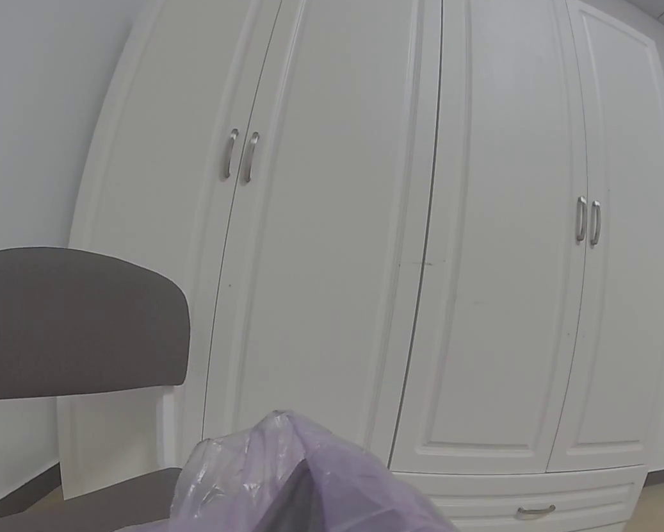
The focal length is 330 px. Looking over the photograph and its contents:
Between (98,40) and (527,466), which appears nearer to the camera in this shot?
(527,466)

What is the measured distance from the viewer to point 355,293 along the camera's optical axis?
25.43 inches

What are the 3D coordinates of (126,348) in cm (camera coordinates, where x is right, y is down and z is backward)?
(-32.3, 12.5, -45.9)

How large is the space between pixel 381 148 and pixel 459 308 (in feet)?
1.198

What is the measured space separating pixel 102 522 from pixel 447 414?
0.640 meters

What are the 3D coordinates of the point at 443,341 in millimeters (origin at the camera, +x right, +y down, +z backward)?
(226, 151, -640)

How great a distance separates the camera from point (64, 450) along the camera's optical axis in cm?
60.8

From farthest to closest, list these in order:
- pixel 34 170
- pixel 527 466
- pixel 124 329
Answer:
1. pixel 34 170
2. pixel 527 466
3. pixel 124 329

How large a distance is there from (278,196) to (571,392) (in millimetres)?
792

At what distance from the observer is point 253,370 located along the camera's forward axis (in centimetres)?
63.2

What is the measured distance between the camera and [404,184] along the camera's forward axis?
664mm

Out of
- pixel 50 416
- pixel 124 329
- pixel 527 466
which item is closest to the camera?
pixel 124 329

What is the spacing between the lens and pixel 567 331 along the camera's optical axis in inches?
25.39

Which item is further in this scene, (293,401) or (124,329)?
(293,401)

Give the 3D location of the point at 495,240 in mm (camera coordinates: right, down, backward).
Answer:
(343, -58, -658)

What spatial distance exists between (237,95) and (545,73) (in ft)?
2.484

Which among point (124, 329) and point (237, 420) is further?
point (237, 420)

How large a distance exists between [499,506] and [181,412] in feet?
2.466

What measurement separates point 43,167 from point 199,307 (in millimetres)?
645

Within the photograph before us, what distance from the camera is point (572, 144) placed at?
2.226 feet

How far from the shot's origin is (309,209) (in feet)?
2.161

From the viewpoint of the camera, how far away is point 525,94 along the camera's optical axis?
0.686m

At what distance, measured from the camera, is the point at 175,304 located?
0.555 metres
